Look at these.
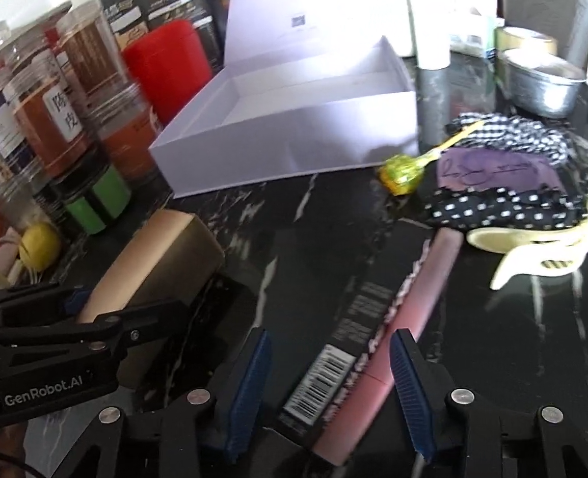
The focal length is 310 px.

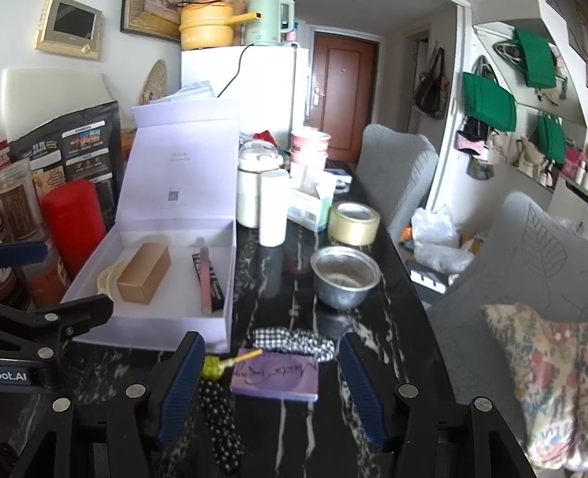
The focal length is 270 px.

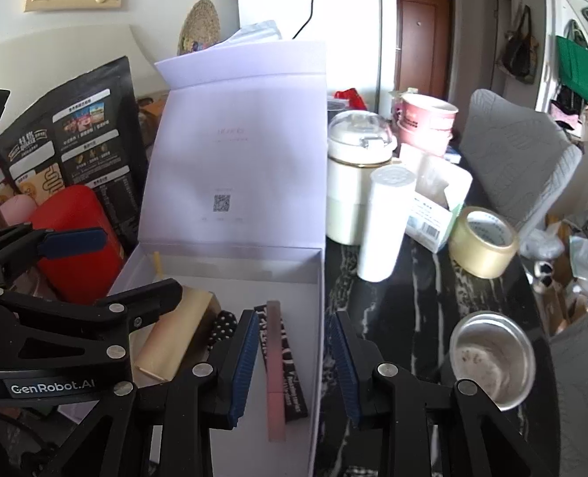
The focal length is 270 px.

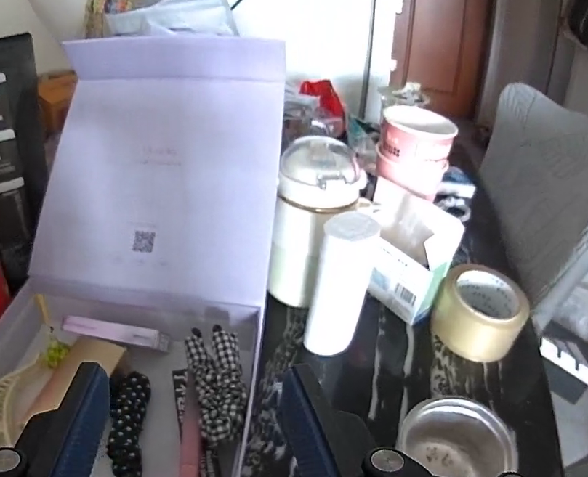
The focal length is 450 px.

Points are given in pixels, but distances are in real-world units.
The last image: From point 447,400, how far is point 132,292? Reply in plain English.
Point 447,400 and point 132,292 are 27.7 cm apart.

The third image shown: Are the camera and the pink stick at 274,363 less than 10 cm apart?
no

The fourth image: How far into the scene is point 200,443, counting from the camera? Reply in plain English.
The photo places point 200,443 at a depth of 28.6 cm.

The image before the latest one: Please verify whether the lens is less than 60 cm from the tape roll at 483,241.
yes

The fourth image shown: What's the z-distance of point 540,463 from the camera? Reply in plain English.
As far as I can tell, point 540,463 is 32.9 cm from the camera.

